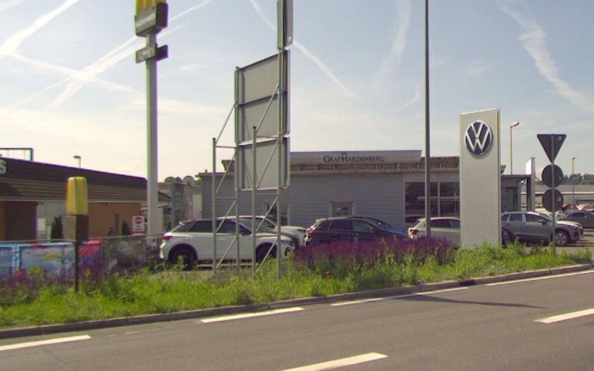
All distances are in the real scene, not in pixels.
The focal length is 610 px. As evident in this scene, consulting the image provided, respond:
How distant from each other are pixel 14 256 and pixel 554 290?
12.6 metres

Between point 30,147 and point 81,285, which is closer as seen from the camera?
point 81,285

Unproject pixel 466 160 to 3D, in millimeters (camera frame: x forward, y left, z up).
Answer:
(16336, -4673, 667)

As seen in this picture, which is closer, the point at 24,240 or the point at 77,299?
the point at 77,299

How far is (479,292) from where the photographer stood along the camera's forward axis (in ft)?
33.8

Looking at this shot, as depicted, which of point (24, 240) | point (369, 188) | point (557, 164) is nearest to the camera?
point (557, 164)

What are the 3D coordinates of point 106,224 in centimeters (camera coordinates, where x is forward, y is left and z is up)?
(4182, 1201, -243)

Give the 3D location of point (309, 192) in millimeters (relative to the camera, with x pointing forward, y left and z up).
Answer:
(29466, -683, -347)

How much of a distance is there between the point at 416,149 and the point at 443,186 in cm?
647

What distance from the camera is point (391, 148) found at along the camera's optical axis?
29.8m

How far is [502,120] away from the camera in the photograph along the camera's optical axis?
15289 millimetres

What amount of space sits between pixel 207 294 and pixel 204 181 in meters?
20.4

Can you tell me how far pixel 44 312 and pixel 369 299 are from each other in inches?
183

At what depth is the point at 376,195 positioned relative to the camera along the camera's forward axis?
1153 inches

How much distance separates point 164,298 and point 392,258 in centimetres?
534

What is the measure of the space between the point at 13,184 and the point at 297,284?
68.4 feet

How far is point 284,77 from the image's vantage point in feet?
37.5

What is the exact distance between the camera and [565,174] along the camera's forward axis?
49.5ft

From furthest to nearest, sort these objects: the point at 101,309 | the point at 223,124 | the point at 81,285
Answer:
the point at 223,124 > the point at 81,285 > the point at 101,309

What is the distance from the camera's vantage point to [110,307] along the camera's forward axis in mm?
8816

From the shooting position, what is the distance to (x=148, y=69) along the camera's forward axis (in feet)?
109

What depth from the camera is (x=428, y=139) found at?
16051mm
